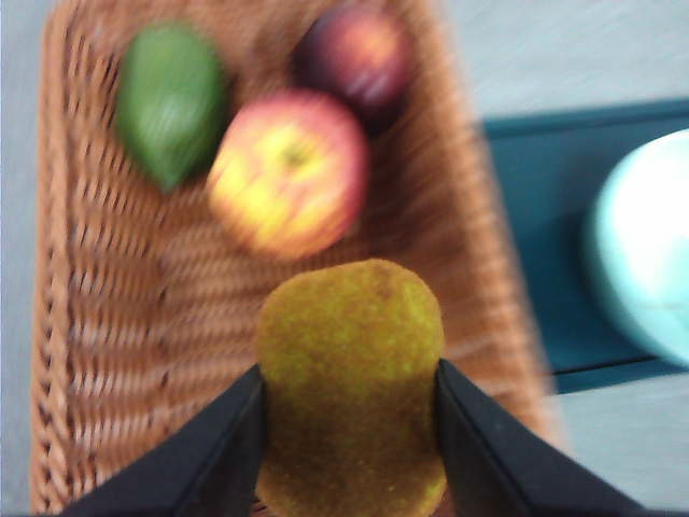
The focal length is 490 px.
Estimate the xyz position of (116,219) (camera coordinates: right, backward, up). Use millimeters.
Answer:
(-110, -228, 19)

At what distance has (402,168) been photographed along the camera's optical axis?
0.26 meters

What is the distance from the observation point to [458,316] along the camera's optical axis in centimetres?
23.2

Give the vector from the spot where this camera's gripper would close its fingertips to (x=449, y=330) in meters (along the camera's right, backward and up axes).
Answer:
(0.046, -0.115, -0.005)

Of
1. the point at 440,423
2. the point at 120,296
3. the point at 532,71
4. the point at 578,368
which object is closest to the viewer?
the point at 440,423

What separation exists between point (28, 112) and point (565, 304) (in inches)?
12.96

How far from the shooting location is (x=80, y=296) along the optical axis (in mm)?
202

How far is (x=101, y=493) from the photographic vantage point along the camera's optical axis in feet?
0.23

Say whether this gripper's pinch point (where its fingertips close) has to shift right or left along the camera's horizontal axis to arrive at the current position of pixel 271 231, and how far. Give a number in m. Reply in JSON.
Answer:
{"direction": "left", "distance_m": 0.037}

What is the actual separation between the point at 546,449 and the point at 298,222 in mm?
146

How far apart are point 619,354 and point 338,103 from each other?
19.8 cm

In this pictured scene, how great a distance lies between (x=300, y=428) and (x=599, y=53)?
0.33m

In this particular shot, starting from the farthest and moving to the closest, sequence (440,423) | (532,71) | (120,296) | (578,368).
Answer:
(532,71), (578,368), (120,296), (440,423)

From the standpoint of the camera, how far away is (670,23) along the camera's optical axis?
1.102 feet

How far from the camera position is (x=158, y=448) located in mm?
83

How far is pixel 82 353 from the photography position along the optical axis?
0.20 meters

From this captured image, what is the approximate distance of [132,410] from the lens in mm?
214

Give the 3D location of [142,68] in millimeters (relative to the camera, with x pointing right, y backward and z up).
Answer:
(-97, -228, 89)

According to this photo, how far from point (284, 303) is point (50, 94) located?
6.95 inches

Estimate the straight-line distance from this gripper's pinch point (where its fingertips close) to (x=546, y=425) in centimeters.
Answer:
10.7

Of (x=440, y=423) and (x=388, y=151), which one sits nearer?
(x=440, y=423)

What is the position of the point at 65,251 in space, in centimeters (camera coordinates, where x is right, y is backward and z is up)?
(-11.9, -20.4, 0.3)

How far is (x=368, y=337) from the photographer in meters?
0.11

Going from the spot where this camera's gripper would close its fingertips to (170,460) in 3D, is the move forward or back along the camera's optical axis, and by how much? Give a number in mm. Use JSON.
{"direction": "back", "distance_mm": 44}

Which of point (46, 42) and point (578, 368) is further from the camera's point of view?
point (578, 368)

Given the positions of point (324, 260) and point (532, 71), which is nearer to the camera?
point (324, 260)

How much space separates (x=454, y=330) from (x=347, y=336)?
0.13 metres
